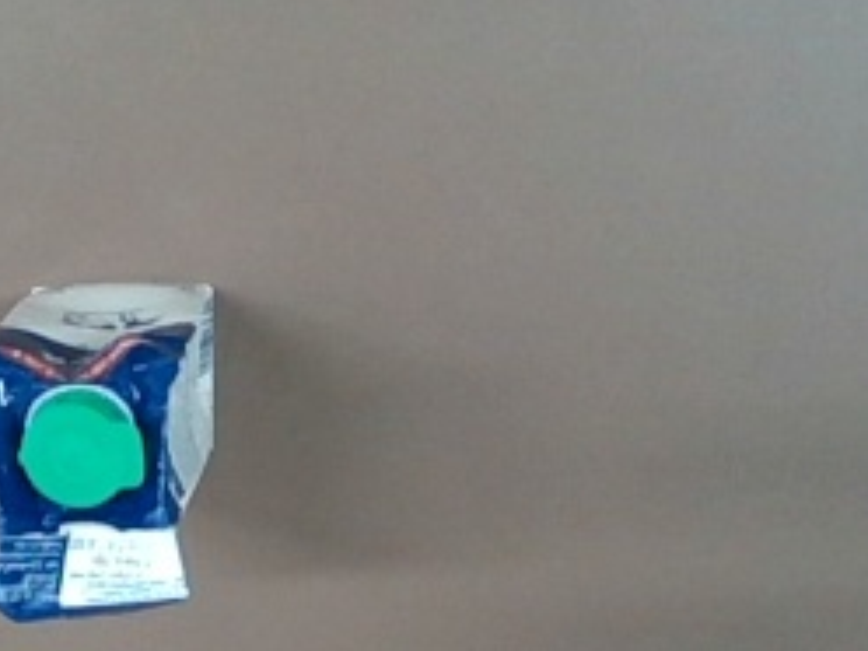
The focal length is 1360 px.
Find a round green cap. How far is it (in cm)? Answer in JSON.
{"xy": [82, 439], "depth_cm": 37.1}
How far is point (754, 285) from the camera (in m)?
0.558
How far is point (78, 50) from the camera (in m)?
0.536
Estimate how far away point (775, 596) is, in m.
0.588
